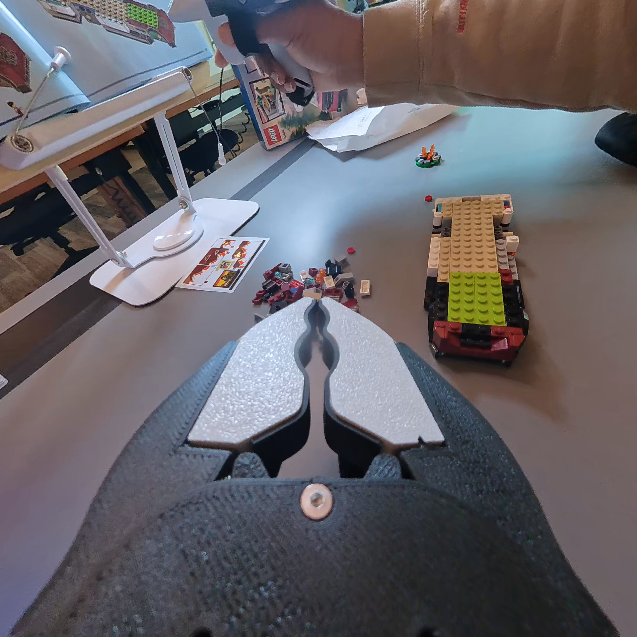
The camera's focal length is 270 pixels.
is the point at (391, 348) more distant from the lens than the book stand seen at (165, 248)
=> No
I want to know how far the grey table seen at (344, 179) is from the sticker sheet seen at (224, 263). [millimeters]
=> 221 millimeters or so.
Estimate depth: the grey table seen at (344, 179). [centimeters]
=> Roughly 39.8 centimeters from the viewpoint.
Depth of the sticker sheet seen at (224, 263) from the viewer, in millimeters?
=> 325 millimeters, roughly.
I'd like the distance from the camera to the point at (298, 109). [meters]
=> It's roughly 0.545 meters from the lens.
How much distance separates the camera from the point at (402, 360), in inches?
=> It's 3.5 inches away.
